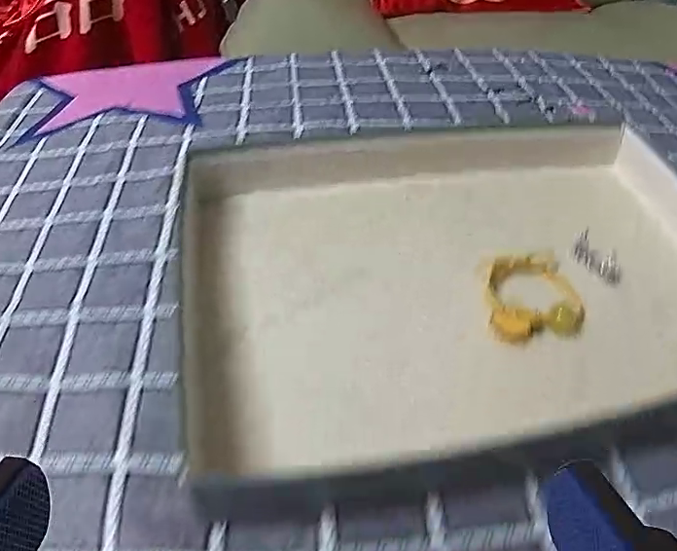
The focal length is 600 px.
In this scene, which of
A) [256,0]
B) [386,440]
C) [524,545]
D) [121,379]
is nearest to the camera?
[524,545]

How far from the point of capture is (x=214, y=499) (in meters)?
0.185

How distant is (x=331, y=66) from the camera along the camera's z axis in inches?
19.88

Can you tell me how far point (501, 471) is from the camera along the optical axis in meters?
0.207

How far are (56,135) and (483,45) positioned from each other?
26.33 inches

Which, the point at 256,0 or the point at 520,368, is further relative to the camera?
the point at 256,0

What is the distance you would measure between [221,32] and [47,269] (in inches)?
27.45

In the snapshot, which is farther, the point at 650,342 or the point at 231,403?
the point at 650,342

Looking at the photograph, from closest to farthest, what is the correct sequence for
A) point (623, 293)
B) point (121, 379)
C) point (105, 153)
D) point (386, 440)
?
point (386, 440) → point (121, 379) → point (623, 293) → point (105, 153)

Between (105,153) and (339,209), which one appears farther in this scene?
(105,153)

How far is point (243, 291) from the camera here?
287 mm

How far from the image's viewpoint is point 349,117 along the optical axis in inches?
16.77

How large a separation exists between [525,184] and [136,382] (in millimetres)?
258

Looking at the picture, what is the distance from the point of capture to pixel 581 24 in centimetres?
92.8

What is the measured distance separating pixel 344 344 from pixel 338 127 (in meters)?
0.202

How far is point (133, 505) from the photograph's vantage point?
20.3 centimetres

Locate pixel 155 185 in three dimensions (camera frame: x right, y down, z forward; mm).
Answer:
(-115, -57, 364)

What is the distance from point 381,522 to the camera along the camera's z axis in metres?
0.201

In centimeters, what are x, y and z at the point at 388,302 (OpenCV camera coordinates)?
(2.4, 1.3, 28.2)

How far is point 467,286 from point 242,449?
5.33 inches

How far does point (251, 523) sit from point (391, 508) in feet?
0.166

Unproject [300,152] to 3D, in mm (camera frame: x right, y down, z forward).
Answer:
(-22, -71, 340)

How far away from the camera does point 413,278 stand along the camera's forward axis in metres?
0.294
